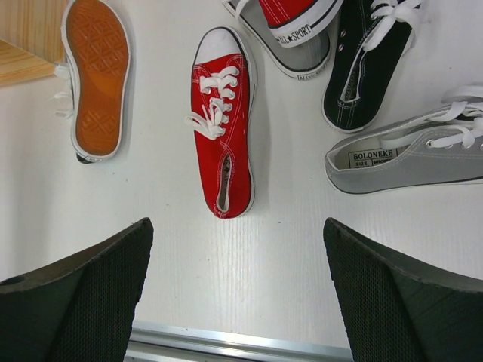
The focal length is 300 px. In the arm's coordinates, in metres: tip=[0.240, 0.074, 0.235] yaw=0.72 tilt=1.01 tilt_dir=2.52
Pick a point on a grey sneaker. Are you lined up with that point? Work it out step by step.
Grey sneaker: pixel (435, 147)
Going straight down, the gripper lands at: (300, 217)
Offset right in the picture ≈ 0.131 m
Offset up in the picture ≈ 0.062 m
Picture right, in the arm's axes = (cos(yaw), sin(yaw)) = (cos(0.72), sin(0.72)) = (0.752, 0.659)
Picture up, in the arm's axes = (-sin(yaw), cos(yaw)) = (-0.659, 0.752)
Move = offset right · picture right + offset up · picture up = 0.131 · (0.752, 0.659) + 0.062 · (-0.659, 0.752) = (0.058, 0.133) m
Goal = tip + move = (0.240, 0.074) + (0.058, 0.133) = (0.298, 0.207) m
Distance to move = √(0.058² + 0.133²) = 0.145 m
Lined up (within 0.02 m)? 0.145 ≥ 0.02, so no
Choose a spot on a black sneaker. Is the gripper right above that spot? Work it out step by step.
Black sneaker: pixel (378, 28)
Going straight down, the gripper lands at: (300, 217)
Offset right in the picture ≈ 0.089 m
Offset up in the picture ≈ 0.177 m
Picture right, in the arm's axes = (cos(yaw), sin(yaw)) = (cos(0.72), sin(0.72)) = (0.752, 0.659)
Picture up, in the arm's axes = (-sin(yaw), cos(yaw)) = (-0.659, 0.752)
Move = offset right · picture right + offset up · picture up = 0.089 · (0.752, 0.659) + 0.177 · (-0.659, 0.752) = (-0.050, 0.192) m
Goal = tip + move = (0.240, 0.074) + (-0.050, 0.192) = (0.190, 0.266) m
Distance to move = √((-0.050)² + 0.192²) = 0.198 m
Lined up (within 0.02 m)? 0.198 ≥ 0.02, so no
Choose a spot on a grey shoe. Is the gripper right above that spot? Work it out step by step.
Grey shoe: pixel (303, 62)
Going straight down, the gripper lands at: (300, 217)
Offset right in the picture ≈ 0.013 m
Offset up in the picture ≈ 0.176 m
Picture right, in the arm's axes = (cos(yaw), sin(yaw)) = (cos(0.72), sin(0.72)) = (0.752, 0.659)
Picture up, in the arm's axes = (-sin(yaw), cos(yaw)) = (-0.659, 0.752)
Move = offset right · picture right + offset up · picture up = 0.013 · (0.752, 0.659) + 0.176 · (-0.659, 0.752) = (-0.106, 0.141) m
Goal = tip + move = (0.240, 0.074) + (-0.106, 0.141) = (0.134, 0.215) m
Distance to move = √((-0.106)² + 0.141²) = 0.176 m
Lined up (within 0.02 m)? 0.176 ≥ 0.02, so no
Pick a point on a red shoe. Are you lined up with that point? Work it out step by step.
Red shoe: pixel (223, 75)
Going straight down, the gripper lands at: (300, 217)
Offset right in the picture ≈ -0.081 m
Offset up in the picture ≈ 0.172 m
Picture right, in the arm's axes = (cos(yaw), sin(yaw)) = (cos(0.72), sin(0.72)) = (0.752, 0.659)
Picture up, in the arm's axes = (-sin(yaw), cos(yaw)) = (-0.659, 0.752)
Move = offset right · picture right + offset up · picture up = -0.081 · (0.752, 0.659) + 0.172 · (-0.659, 0.752) = (-0.174, 0.076) m
Goal = tip + move = (0.240, 0.074) + (-0.174, 0.076) = (0.066, 0.150) m
Distance to move = √((-0.174)² + 0.076²) = 0.190 m
Lined up (within 0.02 m)? 0.190 ≥ 0.02, so no
